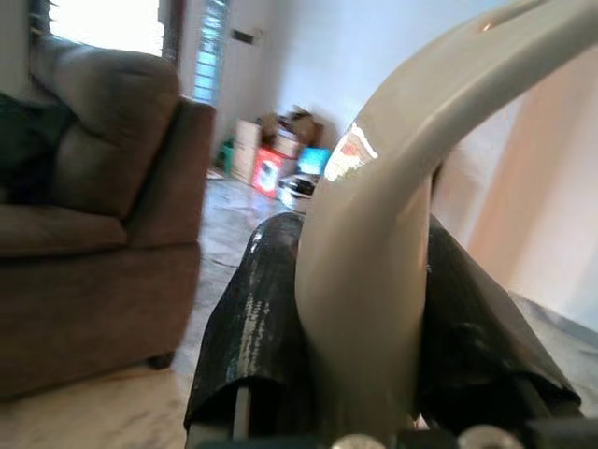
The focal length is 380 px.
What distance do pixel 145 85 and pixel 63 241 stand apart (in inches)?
15.13

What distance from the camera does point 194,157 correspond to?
0.926 metres

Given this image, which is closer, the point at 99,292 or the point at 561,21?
the point at 561,21

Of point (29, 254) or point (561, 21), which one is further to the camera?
point (29, 254)

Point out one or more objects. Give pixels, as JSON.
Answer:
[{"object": "curved cream dustpan handle", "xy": [391, 225]}]

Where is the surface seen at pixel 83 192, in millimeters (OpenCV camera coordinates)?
(-483, -59, 849)

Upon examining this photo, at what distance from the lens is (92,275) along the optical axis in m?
0.866

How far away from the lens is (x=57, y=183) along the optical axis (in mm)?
859

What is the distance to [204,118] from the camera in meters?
0.919

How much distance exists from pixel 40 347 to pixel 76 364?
0.351 feet

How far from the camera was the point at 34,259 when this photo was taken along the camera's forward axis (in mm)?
802

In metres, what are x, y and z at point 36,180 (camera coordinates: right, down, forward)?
(-0.590, -0.086, 0.851)

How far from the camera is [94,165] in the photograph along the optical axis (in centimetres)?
84.0

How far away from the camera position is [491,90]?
2.77 inches

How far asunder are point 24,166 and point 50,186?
6.3 cm

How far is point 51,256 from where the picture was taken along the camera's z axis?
2.674 feet

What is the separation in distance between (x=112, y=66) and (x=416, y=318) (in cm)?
97.2
